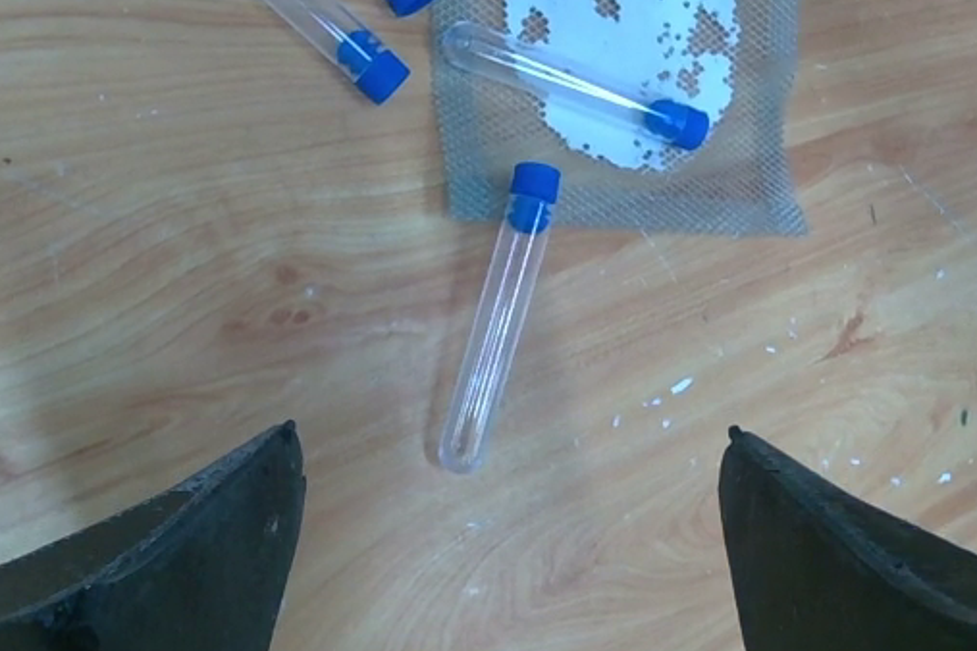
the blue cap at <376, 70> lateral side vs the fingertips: Left.
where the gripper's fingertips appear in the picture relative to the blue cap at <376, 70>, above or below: Below.
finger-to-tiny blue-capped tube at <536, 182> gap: 0.094 meters.
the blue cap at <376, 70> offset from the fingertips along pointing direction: 0.111 meters.
